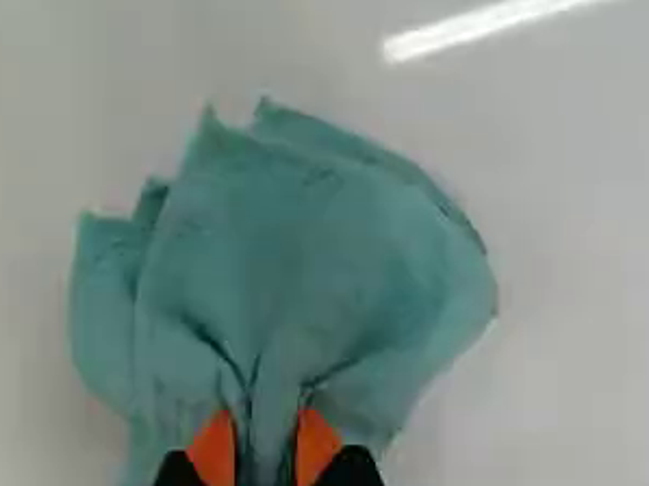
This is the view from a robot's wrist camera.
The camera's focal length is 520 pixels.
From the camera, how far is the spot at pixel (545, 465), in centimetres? about 25.2 centimetres
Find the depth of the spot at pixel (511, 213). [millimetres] about 267 millimetres
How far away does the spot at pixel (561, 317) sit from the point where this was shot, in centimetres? about 26.3 centimetres
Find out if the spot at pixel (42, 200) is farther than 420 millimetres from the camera no
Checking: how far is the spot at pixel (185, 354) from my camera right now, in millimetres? about 172 millimetres
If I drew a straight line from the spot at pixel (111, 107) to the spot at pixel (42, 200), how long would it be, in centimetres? about 5.6 centimetres
